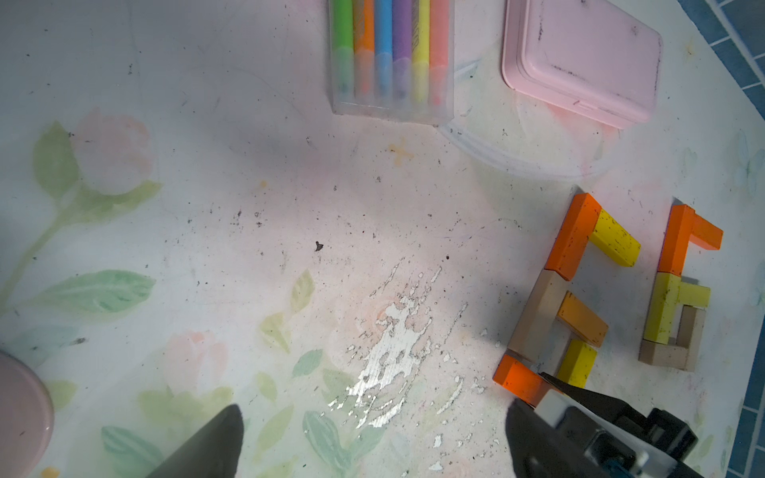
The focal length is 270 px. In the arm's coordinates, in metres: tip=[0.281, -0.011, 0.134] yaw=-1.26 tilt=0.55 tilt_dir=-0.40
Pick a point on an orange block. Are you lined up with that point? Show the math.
Orange block: at (580, 221)
Where the gripper would land: (315, 315)
Error right in the image ≈ 0.277 m
Error up in the image ≈ 0.072 m
Image right, in the arm's axes = (cos(yaw), sin(yaw)) = (cos(-1.26), sin(-1.26)) = (0.306, -0.952)
Image up, in the arm's axes = (-sin(yaw), cos(yaw)) = (0.952, 0.306)
Move = error right · image right + error up · image up = 0.277 · (0.306, -0.952) + 0.072 · (0.952, 0.306) = (0.153, -0.242) m
Goal = tip + move = (0.281, -0.011) + (0.153, -0.242) = (0.434, -0.253) m
Distance to move = √(0.153² + (-0.242)²) = 0.286 m
Lined up (within 0.02 m)? 0.286 ≥ 0.02, so no
